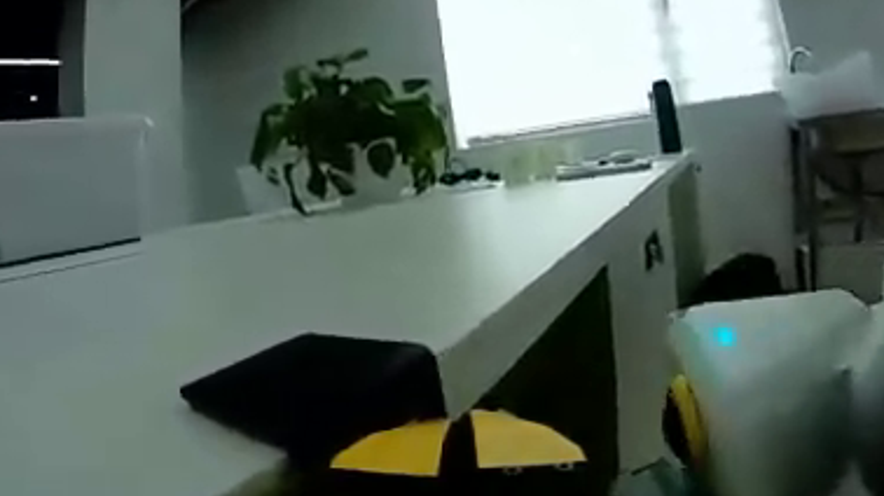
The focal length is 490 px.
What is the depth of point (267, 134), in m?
0.964
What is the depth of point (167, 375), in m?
0.131
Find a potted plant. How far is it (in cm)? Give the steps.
Pixel: (340, 122)
Edge pixels: (253, 148), (441, 110)
Size in the image = √((441 - 253)² + (148 - 110)²) = 192 px
Actual size ≈ 40.2 cm
Distance = focal length × actual size / size in the image = 490 × 40.2 / 192 = 102.6 cm
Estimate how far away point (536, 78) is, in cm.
249.4
